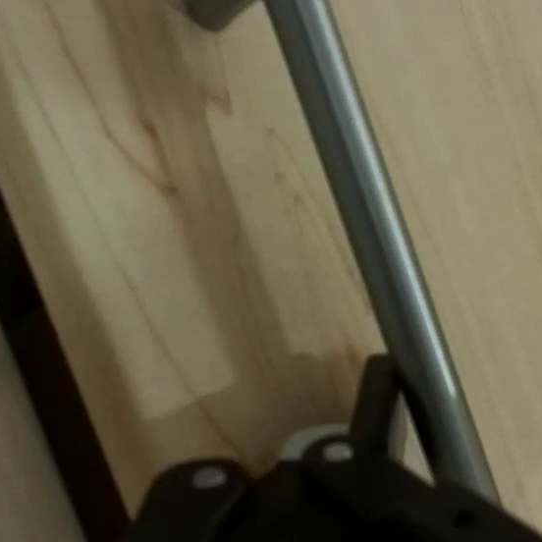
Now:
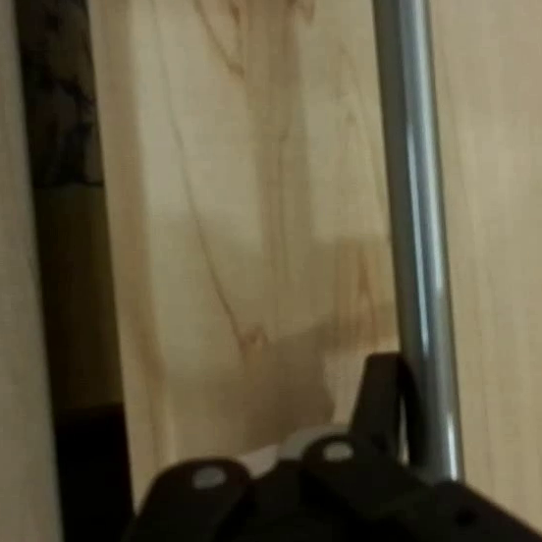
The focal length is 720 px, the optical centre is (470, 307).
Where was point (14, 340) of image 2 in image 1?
[48, 527]
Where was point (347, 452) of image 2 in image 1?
on the gripper
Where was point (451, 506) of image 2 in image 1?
on the gripper
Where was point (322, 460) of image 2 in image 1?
on the gripper
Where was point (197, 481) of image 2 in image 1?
on the gripper
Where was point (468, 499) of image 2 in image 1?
on the gripper
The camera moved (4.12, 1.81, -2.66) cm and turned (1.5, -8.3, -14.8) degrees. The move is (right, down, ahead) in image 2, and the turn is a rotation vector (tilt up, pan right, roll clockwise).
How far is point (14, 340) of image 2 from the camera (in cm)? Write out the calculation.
In image 1: (48, 527)
Lens distortion: small
With the camera's turn undone = (48, 527) rotated by (-1.5, 8.3, 14.8) degrees = (135, 436)
Disparity in x = 135 - 14 = 121 px
Pixels from centre = 135 - 470 = -335 px
Depth = (focal length · move right - pixels from centre · move ahead) / disparity = (720 · 4.12 - (-335) · (-2.66)) / 121 = (2966.4 - 891.1) / 121 = 2075.3 / 121 = 17.2 cm
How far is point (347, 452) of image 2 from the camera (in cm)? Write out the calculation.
In image 1: it moves with the camera, so can't triangulate
Depth by eye ≈ 11.4 cm
